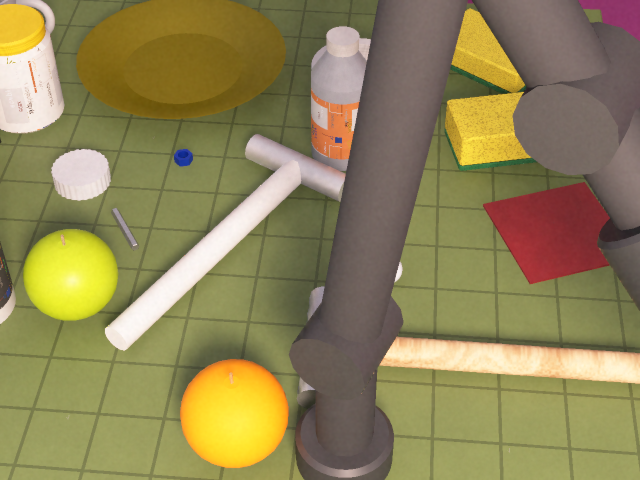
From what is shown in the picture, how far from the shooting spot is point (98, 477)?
84.2cm

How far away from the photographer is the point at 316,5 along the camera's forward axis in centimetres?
129.5

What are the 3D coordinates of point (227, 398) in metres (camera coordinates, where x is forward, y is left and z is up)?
(0.803, 0.067, -0.115)

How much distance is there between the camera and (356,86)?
1.023 m

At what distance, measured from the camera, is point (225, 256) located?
3.303 feet

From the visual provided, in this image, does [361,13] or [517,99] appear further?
[361,13]

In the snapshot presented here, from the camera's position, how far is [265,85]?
1.151 m

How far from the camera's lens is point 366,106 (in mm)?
582

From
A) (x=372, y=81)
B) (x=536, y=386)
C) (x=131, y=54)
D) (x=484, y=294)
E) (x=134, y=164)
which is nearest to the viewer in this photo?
(x=372, y=81)

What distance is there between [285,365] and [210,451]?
0.131 m

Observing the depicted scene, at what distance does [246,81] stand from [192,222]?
0.210m

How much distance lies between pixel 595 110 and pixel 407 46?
0.099 m

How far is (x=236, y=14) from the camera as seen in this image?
125.2 centimetres

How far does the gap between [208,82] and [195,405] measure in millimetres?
474

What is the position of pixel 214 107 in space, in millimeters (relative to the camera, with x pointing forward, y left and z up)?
(1135, 108, 135)

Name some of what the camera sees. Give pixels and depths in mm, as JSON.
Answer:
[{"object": "sponge", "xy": [484, 132], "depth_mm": 1067}, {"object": "tile", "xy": [551, 231], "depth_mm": 1026}]

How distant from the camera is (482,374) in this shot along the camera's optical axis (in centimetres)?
91.1

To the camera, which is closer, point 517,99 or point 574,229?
point 574,229
